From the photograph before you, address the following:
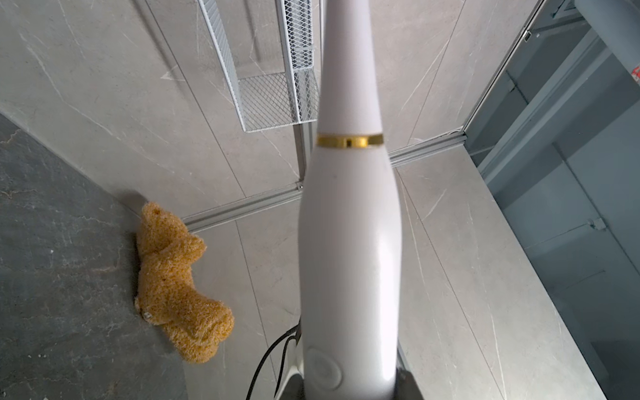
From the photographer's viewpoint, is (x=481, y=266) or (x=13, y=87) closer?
(x=13, y=87)

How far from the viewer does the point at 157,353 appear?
0.646 meters

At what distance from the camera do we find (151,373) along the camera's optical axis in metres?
0.603

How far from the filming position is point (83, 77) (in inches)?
19.23

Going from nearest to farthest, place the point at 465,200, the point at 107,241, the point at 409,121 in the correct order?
the point at 107,241, the point at 409,121, the point at 465,200

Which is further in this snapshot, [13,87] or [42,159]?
[42,159]

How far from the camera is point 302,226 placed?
0.231 ft

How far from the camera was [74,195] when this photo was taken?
1.833ft

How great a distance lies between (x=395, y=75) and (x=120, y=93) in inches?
19.57

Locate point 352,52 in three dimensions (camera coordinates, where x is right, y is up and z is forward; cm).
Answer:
(0.7, 2.7, 6.4)

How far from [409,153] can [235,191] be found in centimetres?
52.4

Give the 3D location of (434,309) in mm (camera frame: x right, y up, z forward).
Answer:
(306, -269, 812)

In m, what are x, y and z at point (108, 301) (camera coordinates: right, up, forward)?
(-0.338, -0.156, 0.553)

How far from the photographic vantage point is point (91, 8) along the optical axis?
1.394 ft

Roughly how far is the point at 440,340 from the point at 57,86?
2.861 feet

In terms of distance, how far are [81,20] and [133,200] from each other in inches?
15.51

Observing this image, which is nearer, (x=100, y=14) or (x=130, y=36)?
(x=100, y=14)

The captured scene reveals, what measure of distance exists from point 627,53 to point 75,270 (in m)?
2.149

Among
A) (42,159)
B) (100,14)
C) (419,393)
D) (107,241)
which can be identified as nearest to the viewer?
(419,393)

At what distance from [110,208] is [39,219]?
195 mm

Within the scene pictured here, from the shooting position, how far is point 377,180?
0.066 meters

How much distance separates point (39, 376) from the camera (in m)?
0.382

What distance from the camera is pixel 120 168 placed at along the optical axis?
0.665m
